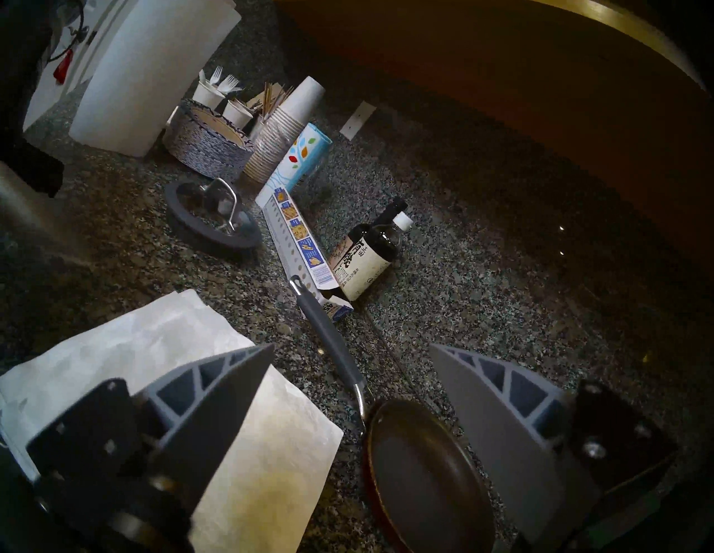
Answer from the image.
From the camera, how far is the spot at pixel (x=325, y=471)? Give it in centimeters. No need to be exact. The distance between the lens and the spot at pixel (x=325, y=471) is 19 cm.
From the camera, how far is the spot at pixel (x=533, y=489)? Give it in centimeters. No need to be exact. The distance between the lens and the spot at pixel (x=533, y=489) is 5 cm.
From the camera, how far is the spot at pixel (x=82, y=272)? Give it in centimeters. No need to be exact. The distance between the lens and the spot at pixel (x=82, y=272) is 21 cm.
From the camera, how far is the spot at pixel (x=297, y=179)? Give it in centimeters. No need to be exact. The distance between the lens and the spot at pixel (x=297, y=179) is 59 cm.
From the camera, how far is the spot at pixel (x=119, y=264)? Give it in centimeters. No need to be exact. The distance between the lens and the spot at pixel (x=119, y=264) is 25 cm.
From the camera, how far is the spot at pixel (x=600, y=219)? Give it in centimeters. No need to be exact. The distance between the lens and the spot at pixel (x=600, y=219) is 34 cm.
